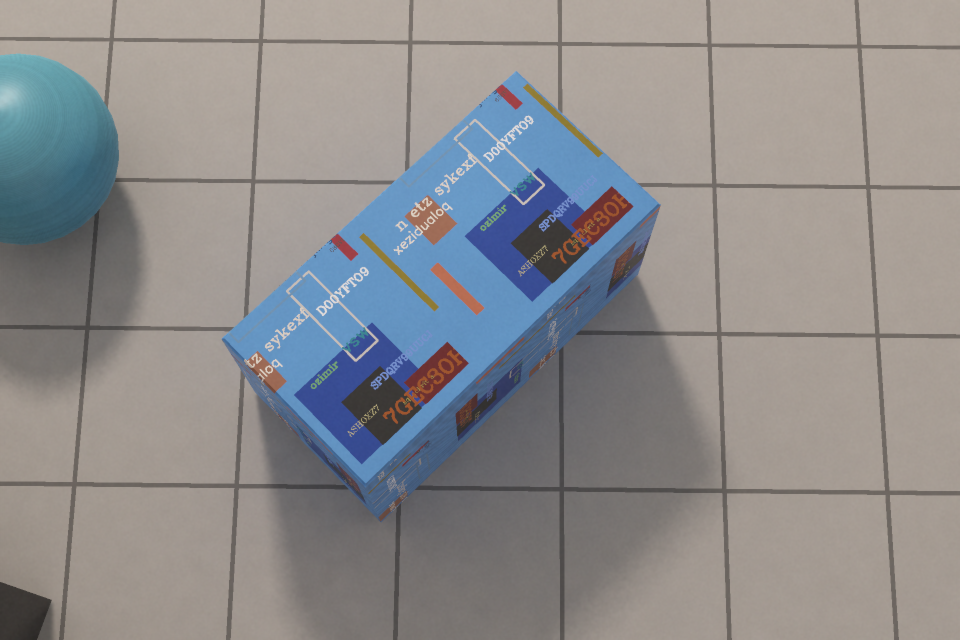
lens-to-point at [359, 546] distance (cm)	53.1
distance camera to the box located at [446, 294] (cm)	47.7
the point at [47, 25] or the point at [505, 96] in front	point at [505, 96]
